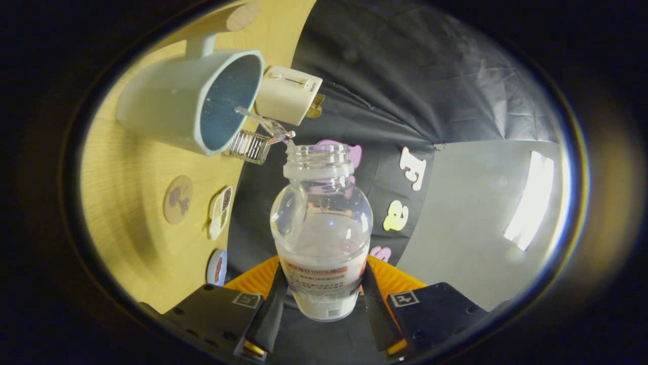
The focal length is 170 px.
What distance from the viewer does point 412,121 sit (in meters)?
1.071

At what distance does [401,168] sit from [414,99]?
58.5 cm

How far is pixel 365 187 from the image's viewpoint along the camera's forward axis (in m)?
1.003

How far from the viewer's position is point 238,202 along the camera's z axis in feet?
2.321

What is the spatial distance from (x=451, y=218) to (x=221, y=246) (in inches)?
65.81

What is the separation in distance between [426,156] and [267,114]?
4.467ft

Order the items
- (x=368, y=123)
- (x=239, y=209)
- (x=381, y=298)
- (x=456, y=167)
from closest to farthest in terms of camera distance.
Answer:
(x=381, y=298)
(x=239, y=209)
(x=368, y=123)
(x=456, y=167)

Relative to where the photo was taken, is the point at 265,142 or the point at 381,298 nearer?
the point at 381,298

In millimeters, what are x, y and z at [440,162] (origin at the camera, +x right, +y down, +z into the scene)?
(1090, -293, 1329)

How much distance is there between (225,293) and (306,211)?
0.243 feet

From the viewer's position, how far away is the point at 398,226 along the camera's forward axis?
1180mm

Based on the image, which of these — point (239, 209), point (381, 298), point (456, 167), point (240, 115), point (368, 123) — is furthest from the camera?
point (456, 167)

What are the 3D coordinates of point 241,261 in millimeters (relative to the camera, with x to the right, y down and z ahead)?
(-443, 425, 692)

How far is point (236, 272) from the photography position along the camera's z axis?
0.664 metres

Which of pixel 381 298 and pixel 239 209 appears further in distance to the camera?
pixel 239 209

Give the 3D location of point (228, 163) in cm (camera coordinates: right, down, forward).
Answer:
(-25.5, -7.2, 36.4)

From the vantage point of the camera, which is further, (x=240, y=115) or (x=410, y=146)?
(x=410, y=146)

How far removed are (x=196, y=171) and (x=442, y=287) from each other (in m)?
0.342

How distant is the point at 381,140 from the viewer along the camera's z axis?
104.9cm

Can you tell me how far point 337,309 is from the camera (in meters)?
0.105

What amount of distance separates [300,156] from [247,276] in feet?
0.331

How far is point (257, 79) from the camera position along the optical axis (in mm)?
98

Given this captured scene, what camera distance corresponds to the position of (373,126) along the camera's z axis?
1.008m
